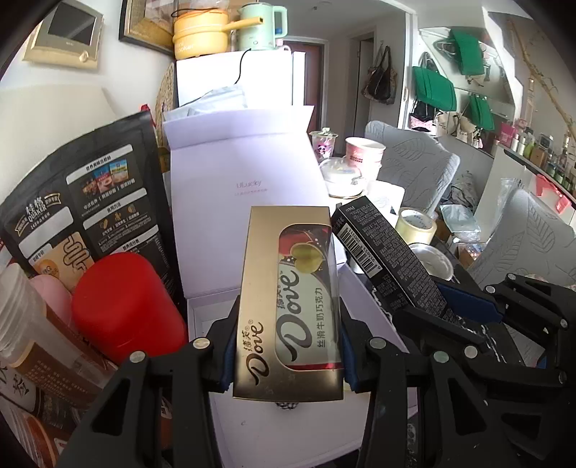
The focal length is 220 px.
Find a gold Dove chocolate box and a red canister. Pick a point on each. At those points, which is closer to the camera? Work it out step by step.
Gold Dove chocolate box: at (288, 315), depth ≈ 8.8 cm
Red canister: at (125, 311), depth ≈ 13.2 cm
Compare the depths: 8.8 < 13.2
Answer: gold Dove chocolate box
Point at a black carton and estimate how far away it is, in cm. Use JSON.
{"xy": [399, 277], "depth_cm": 10.3}
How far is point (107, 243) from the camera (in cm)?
18.7
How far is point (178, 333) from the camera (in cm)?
19.3
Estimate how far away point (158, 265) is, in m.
0.25
